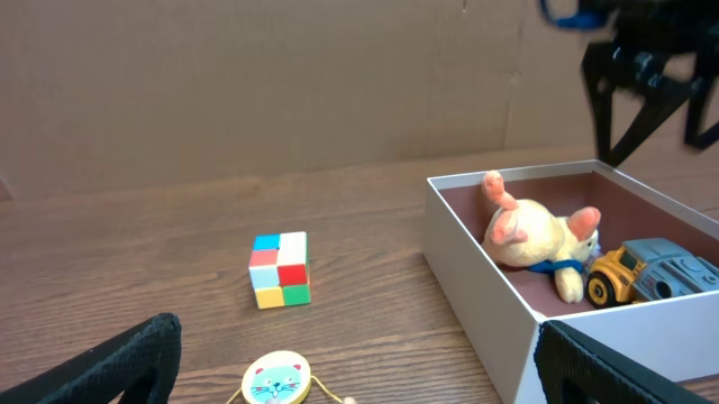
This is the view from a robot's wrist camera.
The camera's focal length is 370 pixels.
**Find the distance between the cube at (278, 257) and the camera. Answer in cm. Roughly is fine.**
32 centimeters.

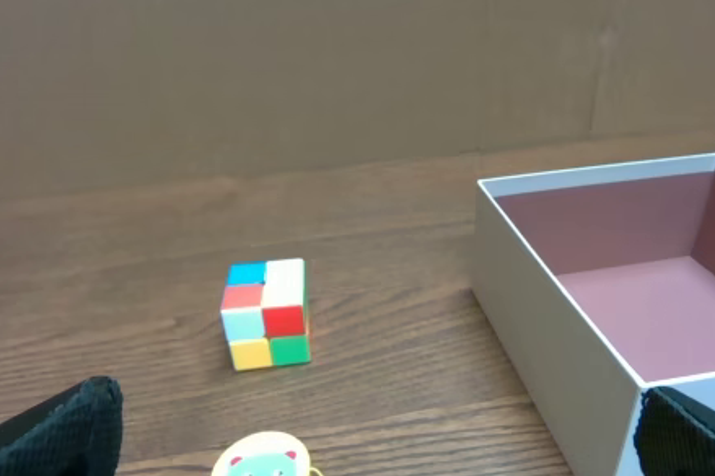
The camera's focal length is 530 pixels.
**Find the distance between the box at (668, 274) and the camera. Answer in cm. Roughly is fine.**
41 centimeters.

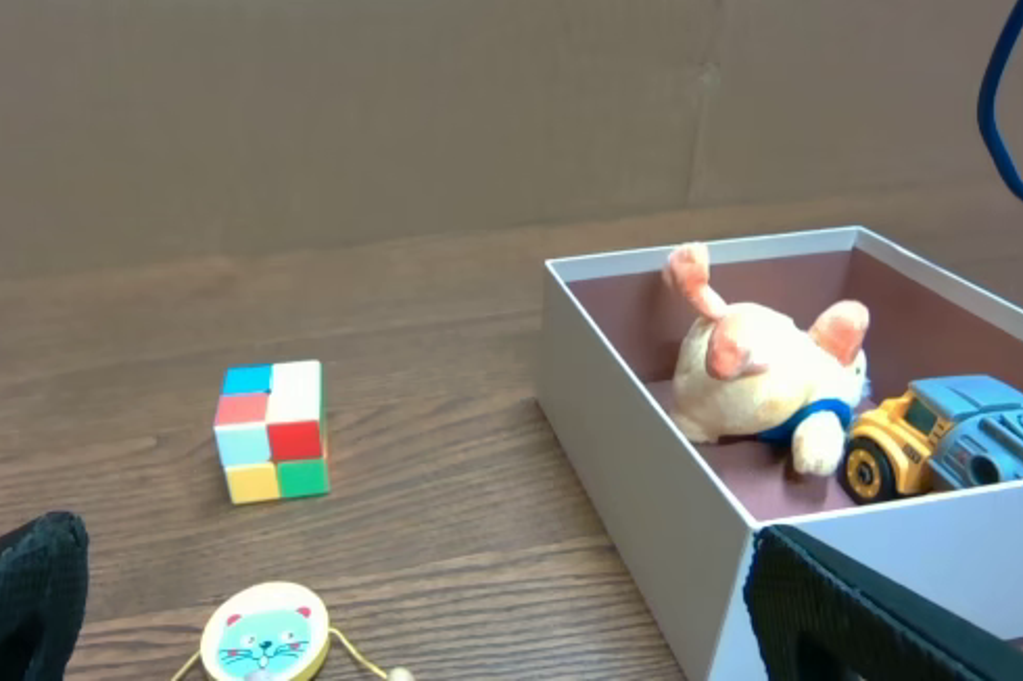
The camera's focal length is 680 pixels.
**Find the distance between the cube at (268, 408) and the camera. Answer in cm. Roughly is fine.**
32 centimeters.

